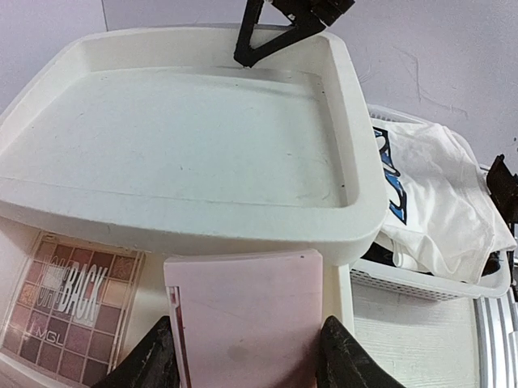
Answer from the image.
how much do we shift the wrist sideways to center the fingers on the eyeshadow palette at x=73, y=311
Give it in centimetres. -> left 11.8
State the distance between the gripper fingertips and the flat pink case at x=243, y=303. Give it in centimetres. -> 2.4
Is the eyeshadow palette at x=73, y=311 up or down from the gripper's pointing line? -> down
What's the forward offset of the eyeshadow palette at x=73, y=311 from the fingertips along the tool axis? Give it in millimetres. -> 35
